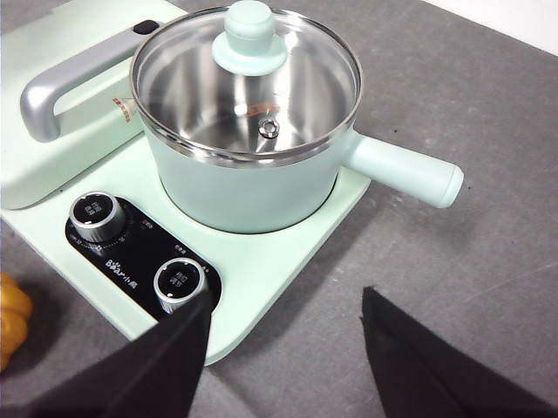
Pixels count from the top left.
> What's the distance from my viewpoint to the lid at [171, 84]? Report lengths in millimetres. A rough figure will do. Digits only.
275
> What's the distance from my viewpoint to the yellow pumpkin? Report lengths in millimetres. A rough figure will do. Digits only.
280
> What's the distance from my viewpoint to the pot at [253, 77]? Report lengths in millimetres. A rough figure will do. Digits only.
265
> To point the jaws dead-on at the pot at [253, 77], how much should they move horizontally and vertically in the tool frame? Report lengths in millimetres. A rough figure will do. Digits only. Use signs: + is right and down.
[-23, -58]
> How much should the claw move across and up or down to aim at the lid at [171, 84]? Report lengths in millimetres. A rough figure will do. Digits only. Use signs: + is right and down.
[-81, -53]
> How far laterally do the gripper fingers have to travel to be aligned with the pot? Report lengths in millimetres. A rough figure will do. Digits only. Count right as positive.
-23
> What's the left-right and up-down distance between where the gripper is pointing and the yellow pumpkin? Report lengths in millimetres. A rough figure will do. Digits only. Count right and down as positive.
[-192, 95]
